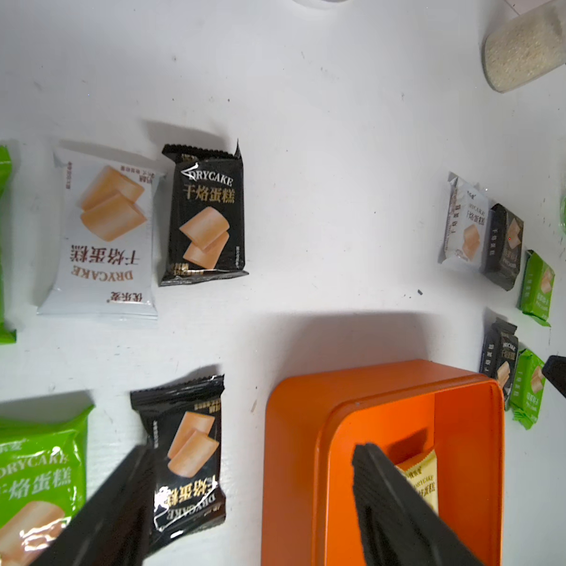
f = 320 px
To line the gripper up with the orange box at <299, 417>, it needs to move 2.5 centimeters to the right.
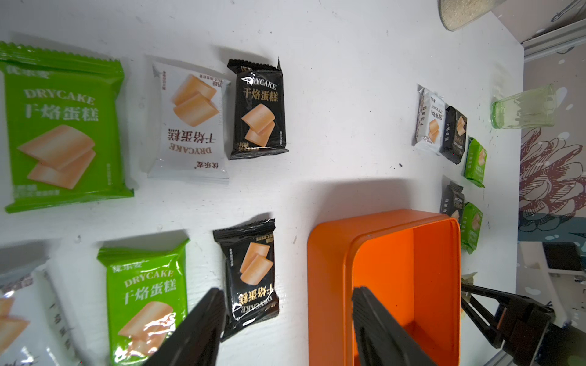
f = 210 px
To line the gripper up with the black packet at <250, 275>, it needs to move 3.3 centimeters to the left.
